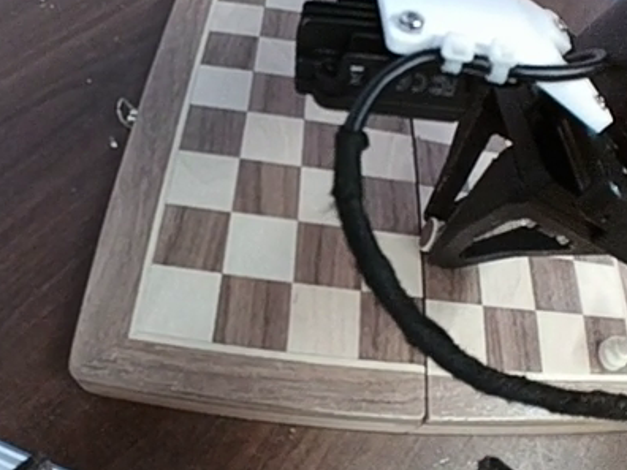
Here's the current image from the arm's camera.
Quick one: depth of point 19,222? -> 23.7 cm.
Along the viewing direction, how far away is point 303,75? -> 14.8 cm.
how much further is point 393,171 than point 190,423 from the cam -> 5.3 cm.
Q: distance between point 190,423 and point 539,29? -> 19.4 cm.
Who's closer to the camera, point 344,334 or point 539,29? -> Point 539,29.
